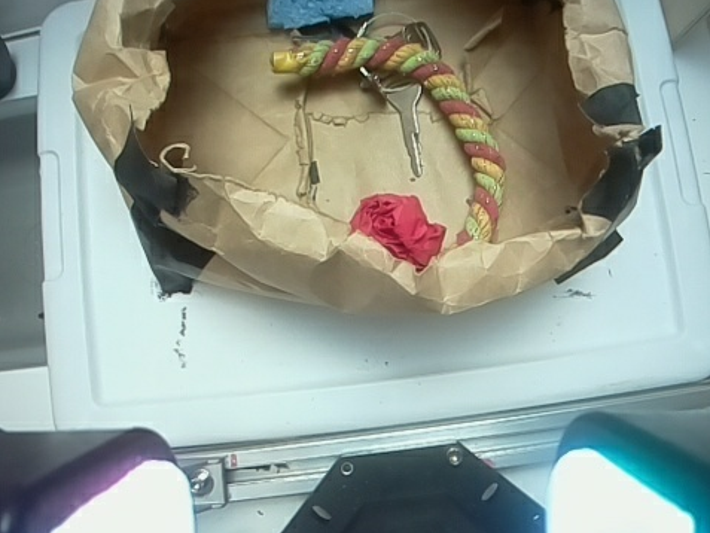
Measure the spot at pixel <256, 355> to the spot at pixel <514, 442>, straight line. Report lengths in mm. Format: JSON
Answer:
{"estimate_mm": 174}
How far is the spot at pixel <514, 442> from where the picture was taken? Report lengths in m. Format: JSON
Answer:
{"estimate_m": 0.304}
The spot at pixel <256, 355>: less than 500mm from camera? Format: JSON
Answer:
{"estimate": true}
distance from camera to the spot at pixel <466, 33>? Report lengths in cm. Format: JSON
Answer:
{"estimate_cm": 31.8}
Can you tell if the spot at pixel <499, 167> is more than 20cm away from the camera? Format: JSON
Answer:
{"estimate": true}
